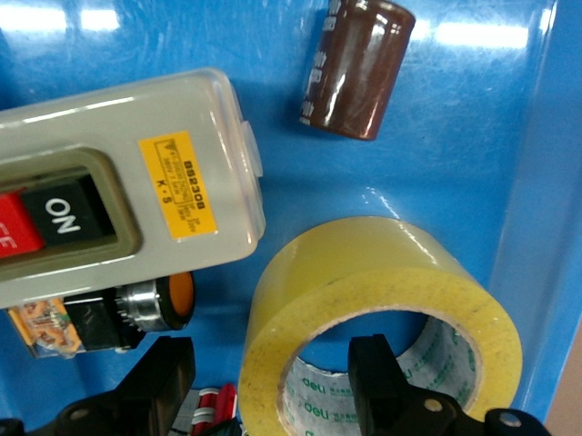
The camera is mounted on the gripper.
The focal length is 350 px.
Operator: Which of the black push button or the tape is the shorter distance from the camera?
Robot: the black push button
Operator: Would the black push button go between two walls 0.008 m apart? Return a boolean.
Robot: false
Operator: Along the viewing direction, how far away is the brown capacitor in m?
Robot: about 0.110 m
